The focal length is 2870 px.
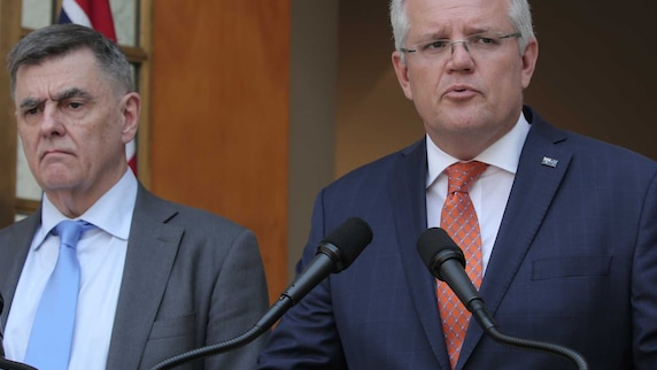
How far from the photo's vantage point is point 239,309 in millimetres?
6416

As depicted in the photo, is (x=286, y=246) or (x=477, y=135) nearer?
(x=477, y=135)

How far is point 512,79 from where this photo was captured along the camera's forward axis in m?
5.56

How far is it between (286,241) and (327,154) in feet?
7.41

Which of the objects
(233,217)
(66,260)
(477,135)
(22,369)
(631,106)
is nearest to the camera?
(22,369)

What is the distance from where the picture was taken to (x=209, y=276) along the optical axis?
6.49 metres

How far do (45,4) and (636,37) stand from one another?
434 inches

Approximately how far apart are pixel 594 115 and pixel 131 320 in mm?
13995

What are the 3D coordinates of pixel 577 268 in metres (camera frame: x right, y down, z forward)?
(0.45, 0.15, 5.18)

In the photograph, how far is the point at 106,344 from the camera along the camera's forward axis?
6.30 meters

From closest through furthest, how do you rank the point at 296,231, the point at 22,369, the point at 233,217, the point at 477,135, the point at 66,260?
the point at 22,369 < the point at 477,135 < the point at 66,260 < the point at 233,217 < the point at 296,231

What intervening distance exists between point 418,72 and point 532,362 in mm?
735

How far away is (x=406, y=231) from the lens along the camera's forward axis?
558 cm

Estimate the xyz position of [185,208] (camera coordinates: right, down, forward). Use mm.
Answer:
(-336, 55, 6765)

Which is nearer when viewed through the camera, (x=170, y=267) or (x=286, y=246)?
(x=170, y=267)

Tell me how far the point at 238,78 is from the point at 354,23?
258 inches

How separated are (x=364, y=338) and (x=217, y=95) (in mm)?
4906

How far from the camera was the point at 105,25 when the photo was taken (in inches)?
362

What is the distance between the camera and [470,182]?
5.60 metres

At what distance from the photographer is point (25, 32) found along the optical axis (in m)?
9.00

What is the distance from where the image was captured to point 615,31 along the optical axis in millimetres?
19859

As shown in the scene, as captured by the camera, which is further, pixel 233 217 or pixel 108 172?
pixel 233 217

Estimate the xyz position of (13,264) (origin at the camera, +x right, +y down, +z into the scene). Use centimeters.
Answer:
(-73, 19, 667)
